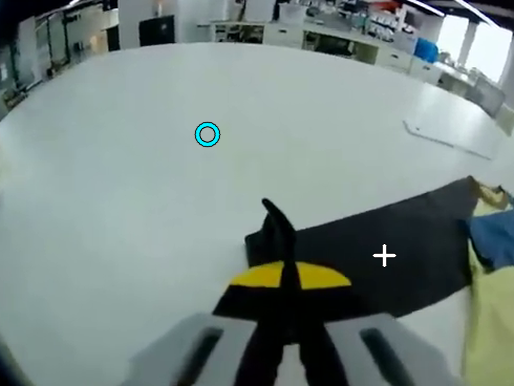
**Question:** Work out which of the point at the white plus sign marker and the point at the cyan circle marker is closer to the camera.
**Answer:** point at the white plus sign marker

